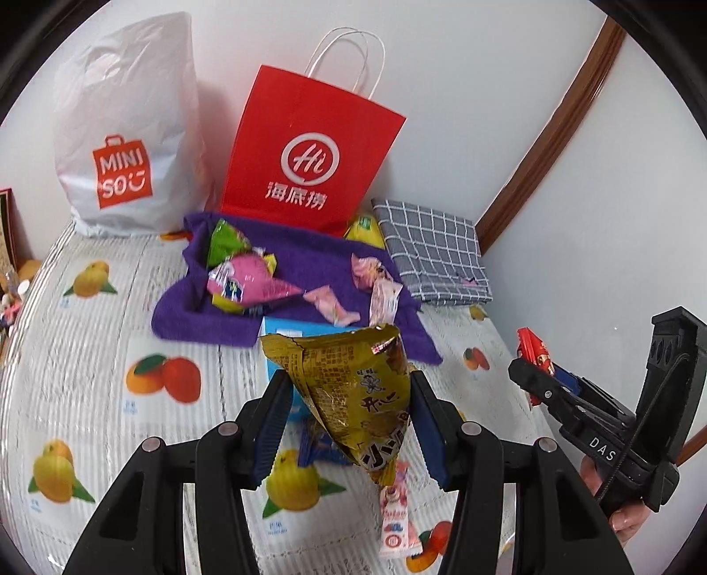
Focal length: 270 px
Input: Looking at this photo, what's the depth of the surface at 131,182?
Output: 237 mm
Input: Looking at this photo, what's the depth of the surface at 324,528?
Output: 187 mm
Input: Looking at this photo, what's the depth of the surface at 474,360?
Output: 456 mm
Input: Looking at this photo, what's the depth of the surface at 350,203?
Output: 428 mm
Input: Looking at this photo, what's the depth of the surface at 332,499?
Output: 211 mm
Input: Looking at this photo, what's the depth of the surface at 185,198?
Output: 312 mm
